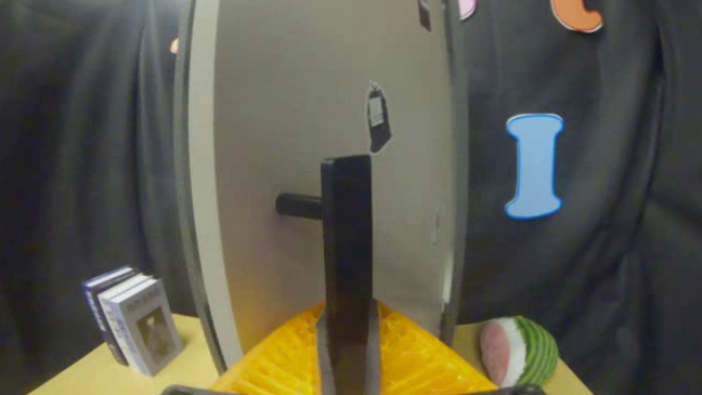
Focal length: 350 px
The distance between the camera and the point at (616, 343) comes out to 33.8 inches.
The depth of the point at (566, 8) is 26.8 inches.
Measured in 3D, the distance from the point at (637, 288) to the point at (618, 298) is 3.2 inches.
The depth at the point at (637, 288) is 31.7 inches.
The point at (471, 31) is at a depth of 30.3 inches.
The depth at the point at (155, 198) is 36.9 inches.
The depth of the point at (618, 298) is 34.1 inches.
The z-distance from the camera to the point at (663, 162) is 27.2 inches.
